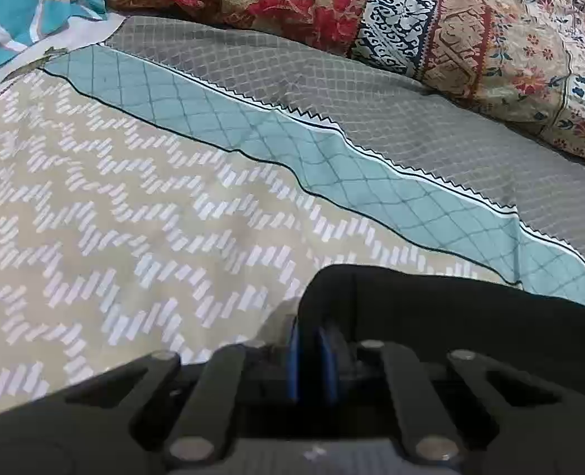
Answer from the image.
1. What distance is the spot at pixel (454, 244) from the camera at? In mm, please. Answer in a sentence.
I'd say 288 mm.
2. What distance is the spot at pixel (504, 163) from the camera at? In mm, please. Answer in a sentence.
I'd say 384 mm.
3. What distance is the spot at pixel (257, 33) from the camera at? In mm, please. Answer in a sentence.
I'd say 416 mm.
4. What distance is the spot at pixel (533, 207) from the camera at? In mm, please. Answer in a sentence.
I'd say 350 mm.
